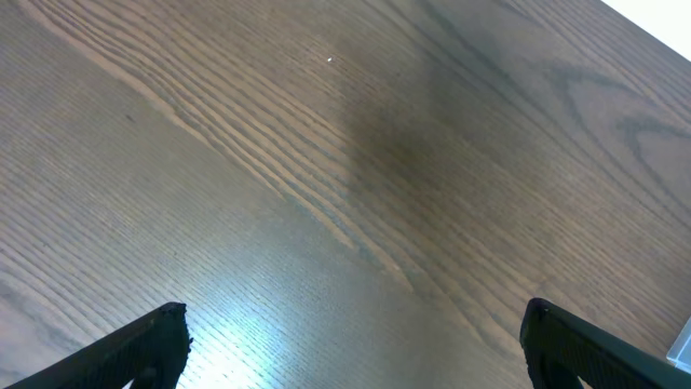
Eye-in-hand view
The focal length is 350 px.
Report the depth value at the spot at pixel 444,144. Use cm. Number only.
32.4
I want to know how far the spot at pixel 73,343 is from the spot at pixel 486,251. Use cm. Number only.
35.3
Need depth of the spot at pixel 486,251 from the camera. Use cm. Number only.
31.5
From this vantage point, how far off is the spot at pixel 106,364? Use cm. Number only.
6.6
